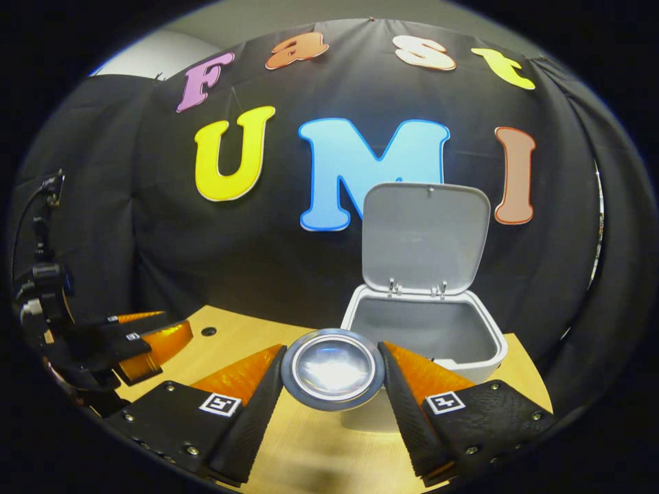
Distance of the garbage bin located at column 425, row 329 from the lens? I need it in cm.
roughly 36.0cm
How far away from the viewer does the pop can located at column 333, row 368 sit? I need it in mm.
roughly 107mm
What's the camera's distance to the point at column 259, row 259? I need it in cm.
roughly 59.0cm
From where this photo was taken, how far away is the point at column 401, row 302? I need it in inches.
roughly 13.7in
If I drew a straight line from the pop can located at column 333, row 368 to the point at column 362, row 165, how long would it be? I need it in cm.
roughly 44.7cm
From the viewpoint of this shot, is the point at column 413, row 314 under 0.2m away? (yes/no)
no
